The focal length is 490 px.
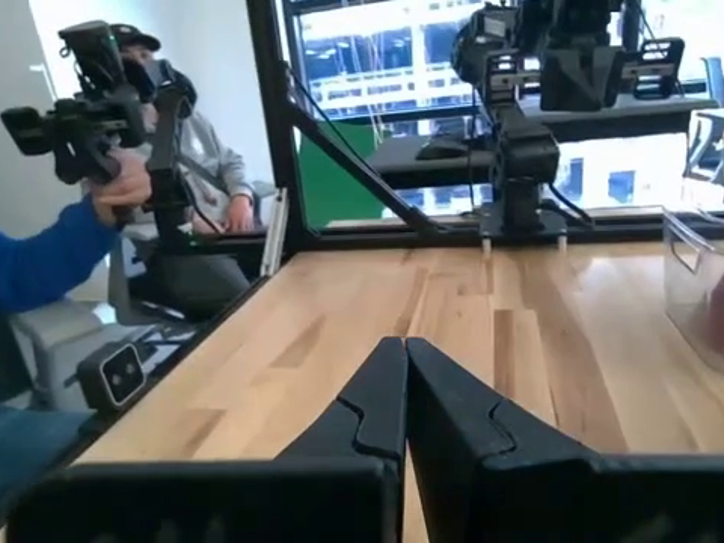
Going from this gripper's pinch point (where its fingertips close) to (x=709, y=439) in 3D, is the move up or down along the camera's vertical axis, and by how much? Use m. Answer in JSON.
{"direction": "down", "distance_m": 0.096}

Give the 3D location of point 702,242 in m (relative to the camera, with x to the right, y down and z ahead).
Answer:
(0.282, -0.024, 0.403)

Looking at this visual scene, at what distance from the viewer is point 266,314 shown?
613 mm

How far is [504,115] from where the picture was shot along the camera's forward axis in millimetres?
723

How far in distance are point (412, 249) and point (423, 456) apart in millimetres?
706

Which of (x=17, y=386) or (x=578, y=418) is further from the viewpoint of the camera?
(x=17, y=386)

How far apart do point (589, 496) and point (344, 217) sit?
3.160ft

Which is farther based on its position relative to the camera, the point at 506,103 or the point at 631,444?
the point at 506,103

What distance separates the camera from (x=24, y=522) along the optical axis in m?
0.035

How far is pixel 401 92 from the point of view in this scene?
3.849 metres

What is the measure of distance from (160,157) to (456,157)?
0.726m

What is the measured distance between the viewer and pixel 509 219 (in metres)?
0.759

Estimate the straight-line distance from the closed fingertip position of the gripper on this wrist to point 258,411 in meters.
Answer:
0.335

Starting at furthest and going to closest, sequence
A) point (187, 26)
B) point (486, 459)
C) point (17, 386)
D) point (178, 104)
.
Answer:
point (187, 26)
point (17, 386)
point (178, 104)
point (486, 459)

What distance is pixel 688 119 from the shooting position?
1262 millimetres

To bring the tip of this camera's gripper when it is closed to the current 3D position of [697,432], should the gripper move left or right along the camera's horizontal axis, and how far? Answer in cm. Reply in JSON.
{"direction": "right", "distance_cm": 22.2}

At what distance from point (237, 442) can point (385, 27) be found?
151.57 inches

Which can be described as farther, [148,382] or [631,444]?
[148,382]

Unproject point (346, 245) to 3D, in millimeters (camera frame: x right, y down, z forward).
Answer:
(-27, -45, 833)

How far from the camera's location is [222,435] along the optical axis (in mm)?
387

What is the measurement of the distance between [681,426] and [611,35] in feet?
1.213

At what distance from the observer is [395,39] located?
3.697 m

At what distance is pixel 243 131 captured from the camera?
3024 millimetres

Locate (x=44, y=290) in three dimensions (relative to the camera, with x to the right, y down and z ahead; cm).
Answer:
(-53.1, 3.1, 80.7)

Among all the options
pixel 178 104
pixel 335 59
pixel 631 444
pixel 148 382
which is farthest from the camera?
pixel 335 59

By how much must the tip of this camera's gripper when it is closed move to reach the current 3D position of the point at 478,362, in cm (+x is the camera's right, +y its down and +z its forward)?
(9.8, 6.6, 34.3)

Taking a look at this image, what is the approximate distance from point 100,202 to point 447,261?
519 mm
